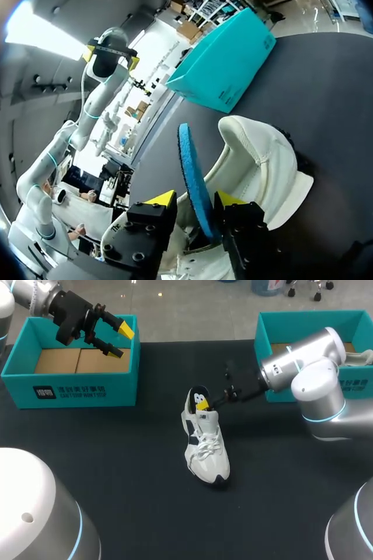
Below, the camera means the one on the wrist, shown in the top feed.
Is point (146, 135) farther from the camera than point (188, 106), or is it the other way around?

Point (146, 135), it's more distant.

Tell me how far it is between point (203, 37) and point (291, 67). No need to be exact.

approx 256 cm

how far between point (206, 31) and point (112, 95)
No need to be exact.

Approximately 251 cm.

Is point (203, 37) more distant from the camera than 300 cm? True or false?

False.

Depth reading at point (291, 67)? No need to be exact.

Approximately 20 cm.

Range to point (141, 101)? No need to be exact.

It's 423 cm away.

